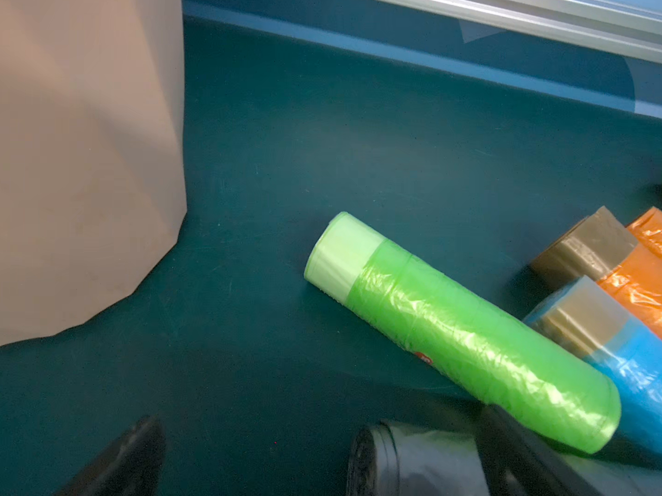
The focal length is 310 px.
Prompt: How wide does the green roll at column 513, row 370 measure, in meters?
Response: approx. 0.039 m

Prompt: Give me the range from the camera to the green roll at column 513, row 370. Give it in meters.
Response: approx. 0.137 m

